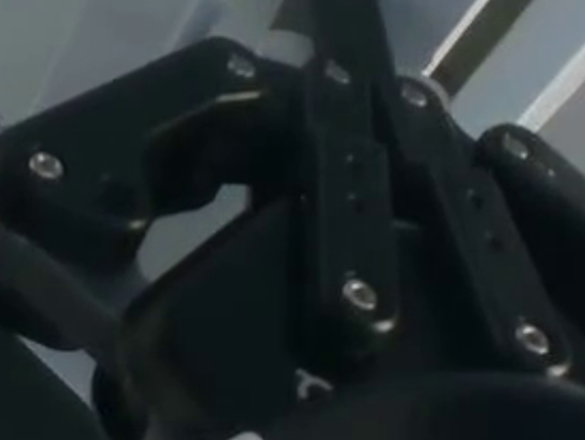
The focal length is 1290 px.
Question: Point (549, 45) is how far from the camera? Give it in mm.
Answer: About 300 mm.

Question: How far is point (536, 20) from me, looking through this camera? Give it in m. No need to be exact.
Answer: About 0.30 m.

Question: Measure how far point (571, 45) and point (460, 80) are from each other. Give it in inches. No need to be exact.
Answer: About 1 in.

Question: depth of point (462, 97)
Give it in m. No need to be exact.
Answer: About 0.31 m.

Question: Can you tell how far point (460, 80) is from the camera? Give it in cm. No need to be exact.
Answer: About 31 cm.

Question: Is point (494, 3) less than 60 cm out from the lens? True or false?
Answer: True.

